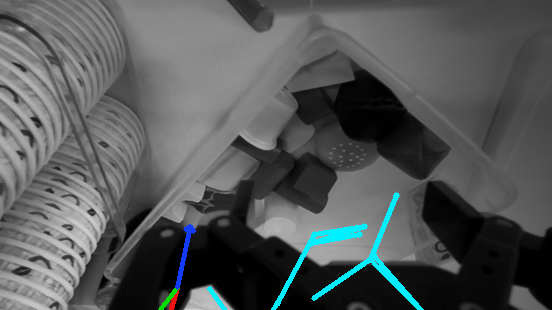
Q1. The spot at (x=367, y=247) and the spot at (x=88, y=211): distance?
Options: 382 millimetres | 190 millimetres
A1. 382 millimetres

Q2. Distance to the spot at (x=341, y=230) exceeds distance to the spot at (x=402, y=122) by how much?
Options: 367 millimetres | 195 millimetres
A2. 195 millimetres

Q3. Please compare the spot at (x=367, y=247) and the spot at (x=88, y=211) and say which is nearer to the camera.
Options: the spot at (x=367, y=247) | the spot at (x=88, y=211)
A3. the spot at (x=88, y=211)

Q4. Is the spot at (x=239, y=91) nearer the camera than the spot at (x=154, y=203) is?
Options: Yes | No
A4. Yes

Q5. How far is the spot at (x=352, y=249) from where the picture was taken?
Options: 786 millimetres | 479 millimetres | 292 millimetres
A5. 479 millimetres

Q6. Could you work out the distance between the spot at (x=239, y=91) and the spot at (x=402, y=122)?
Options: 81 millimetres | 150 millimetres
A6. 150 millimetres

